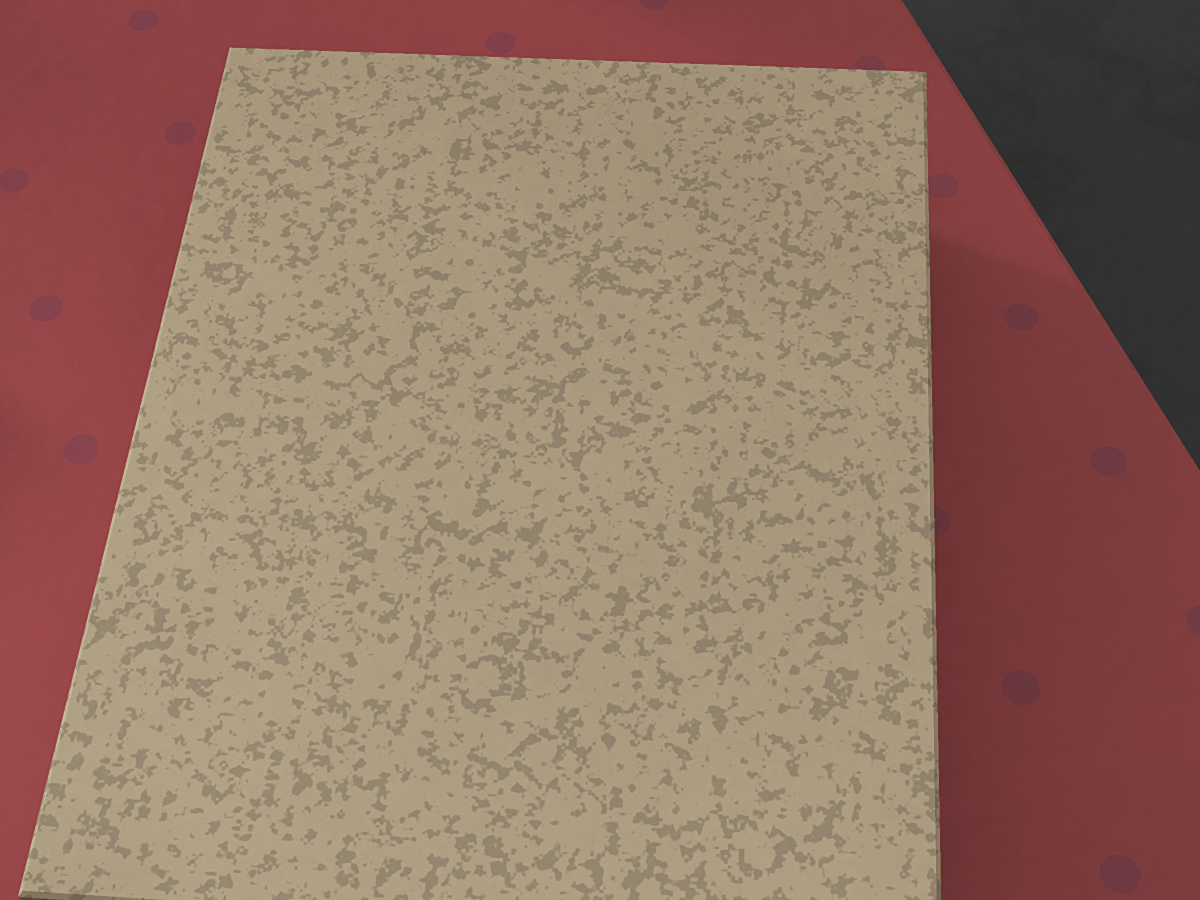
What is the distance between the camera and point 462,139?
0.39 meters

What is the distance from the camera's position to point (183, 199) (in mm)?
452

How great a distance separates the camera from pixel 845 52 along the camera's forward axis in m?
0.47

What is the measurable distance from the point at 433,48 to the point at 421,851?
0.23 meters

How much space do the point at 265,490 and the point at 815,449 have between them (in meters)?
0.10

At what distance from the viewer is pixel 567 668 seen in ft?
1.07

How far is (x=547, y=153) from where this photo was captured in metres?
0.39

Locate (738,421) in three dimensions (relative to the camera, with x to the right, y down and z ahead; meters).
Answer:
(0.025, -0.005, 0.353)

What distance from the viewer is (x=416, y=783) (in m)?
0.32

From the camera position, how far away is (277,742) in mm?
322

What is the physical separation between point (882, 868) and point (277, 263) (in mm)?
165

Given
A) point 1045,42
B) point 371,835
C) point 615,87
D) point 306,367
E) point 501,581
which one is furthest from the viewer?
point 1045,42

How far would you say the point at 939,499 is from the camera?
0.40 meters

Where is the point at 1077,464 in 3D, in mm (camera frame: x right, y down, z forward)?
(100, 3, 405)

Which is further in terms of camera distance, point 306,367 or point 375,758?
point 306,367

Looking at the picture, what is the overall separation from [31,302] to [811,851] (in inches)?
9.03

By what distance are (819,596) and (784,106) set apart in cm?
11.4

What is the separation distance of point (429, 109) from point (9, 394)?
4.48 inches

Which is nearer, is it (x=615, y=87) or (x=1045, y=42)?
(x=615, y=87)

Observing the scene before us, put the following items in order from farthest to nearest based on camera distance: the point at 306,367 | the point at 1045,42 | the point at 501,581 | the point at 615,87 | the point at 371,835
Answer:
the point at 1045,42 → the point at 615,87 → the point at 306,367 → the point at 501,581 → the point at 371,835

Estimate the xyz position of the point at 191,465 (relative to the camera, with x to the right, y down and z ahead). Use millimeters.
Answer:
(-75, 3, 352)

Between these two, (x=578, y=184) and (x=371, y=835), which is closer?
(x=371, y=835)

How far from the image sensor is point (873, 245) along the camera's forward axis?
0.38 metres
